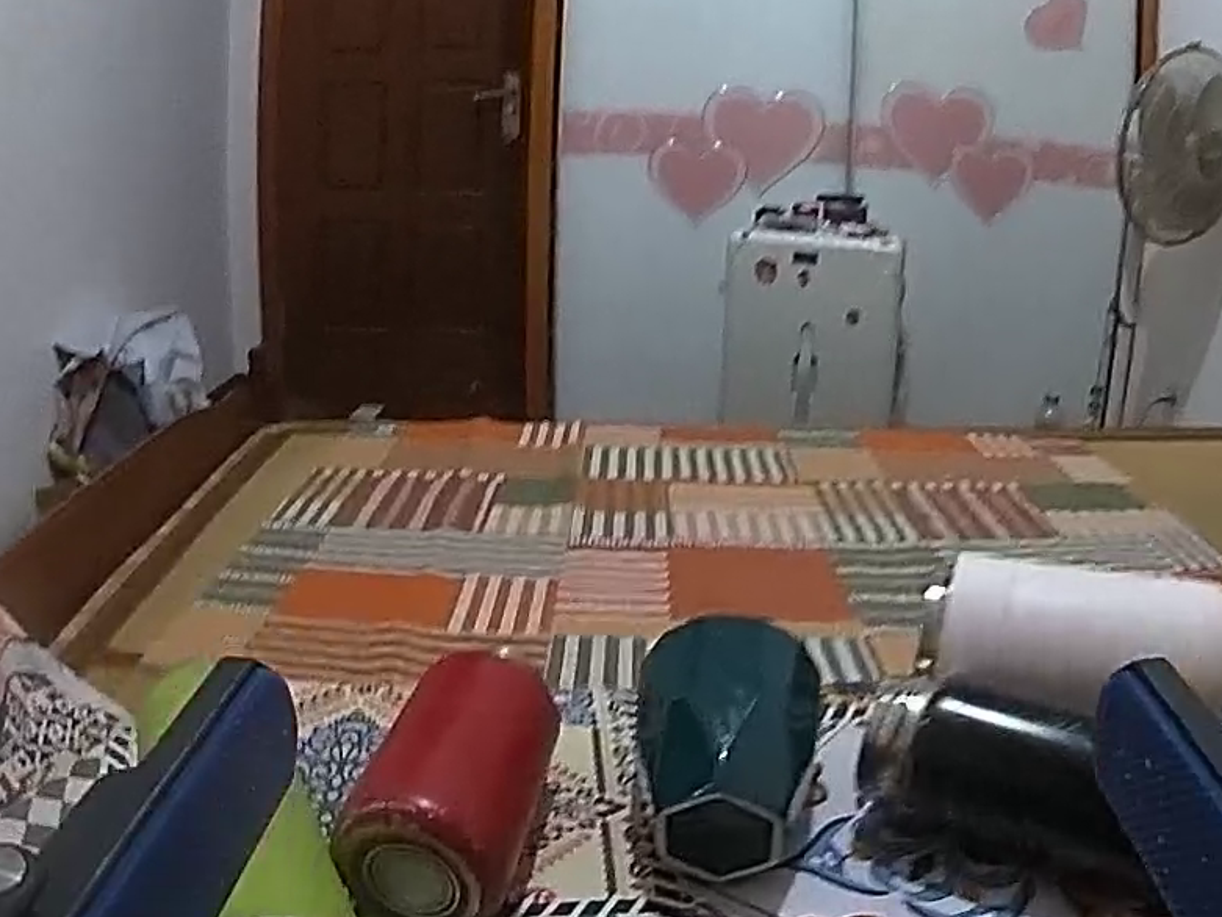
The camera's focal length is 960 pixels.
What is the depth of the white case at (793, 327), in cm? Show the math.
True size ≈ 35.6 cm
Edges: (725, 325), (900, 331)
Size in pixels = sqrt((900 - 725)^2 + (331 - 325)^2) = 175 px
Depth = focal length * true size / size in pixels = 960 * 35.6 / 175 = 195.3 cm
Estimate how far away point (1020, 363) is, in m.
2.374
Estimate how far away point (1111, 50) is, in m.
2.204
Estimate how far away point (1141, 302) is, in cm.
221.6
